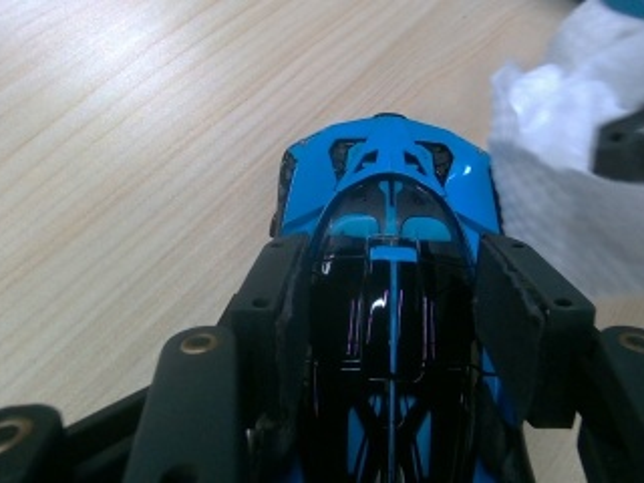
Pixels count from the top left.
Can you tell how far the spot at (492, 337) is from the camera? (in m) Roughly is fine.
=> 0.08 meters
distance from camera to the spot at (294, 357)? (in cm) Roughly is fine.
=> 8 centimeters
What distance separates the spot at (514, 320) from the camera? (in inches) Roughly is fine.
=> 3 inches
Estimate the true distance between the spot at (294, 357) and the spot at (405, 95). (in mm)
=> 130 millimeters
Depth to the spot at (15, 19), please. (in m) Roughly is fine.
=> 0.20 meters
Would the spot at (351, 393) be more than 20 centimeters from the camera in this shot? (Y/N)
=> N
